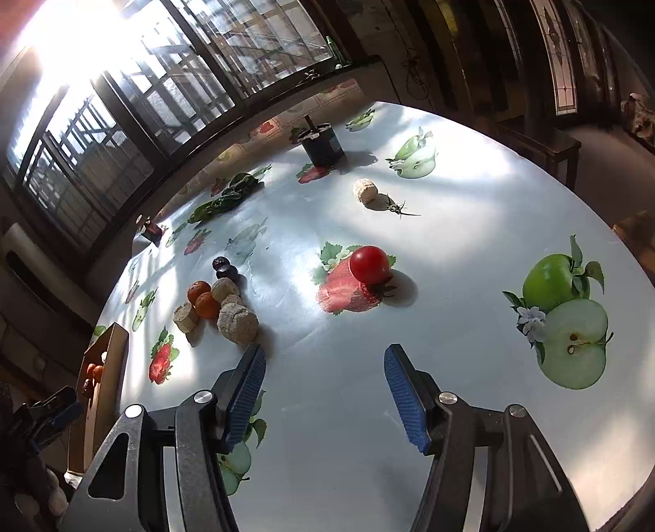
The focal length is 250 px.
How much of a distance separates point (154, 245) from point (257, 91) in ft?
3.29

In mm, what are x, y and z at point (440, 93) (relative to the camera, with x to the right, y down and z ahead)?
(630, -1018, 956)

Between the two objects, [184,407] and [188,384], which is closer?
[184,407]

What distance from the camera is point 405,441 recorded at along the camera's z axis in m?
0.12

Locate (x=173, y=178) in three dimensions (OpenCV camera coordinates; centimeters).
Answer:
(-85.8, -59.8, 116.3)

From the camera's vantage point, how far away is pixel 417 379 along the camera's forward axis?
8.4 centimetres

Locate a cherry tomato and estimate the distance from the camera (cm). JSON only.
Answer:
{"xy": [369, 265], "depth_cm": 18.0}

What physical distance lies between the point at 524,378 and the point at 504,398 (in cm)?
1.7

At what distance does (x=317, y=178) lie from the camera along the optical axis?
1.193ft

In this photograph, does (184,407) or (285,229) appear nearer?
(184,407)

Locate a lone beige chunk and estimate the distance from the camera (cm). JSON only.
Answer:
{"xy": [365, 190], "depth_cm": 25.0}

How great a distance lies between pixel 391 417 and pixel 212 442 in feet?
0.35

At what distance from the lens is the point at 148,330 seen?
1.092 ft

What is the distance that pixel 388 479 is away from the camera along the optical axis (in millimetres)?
105

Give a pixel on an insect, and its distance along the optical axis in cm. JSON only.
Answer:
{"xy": [395, 208], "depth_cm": 23.8}

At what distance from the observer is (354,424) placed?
13.7 centimetres

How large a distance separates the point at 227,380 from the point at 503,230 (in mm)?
210

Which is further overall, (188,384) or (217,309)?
(217,309)

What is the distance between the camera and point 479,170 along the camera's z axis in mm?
191

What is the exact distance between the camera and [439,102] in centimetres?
101.4
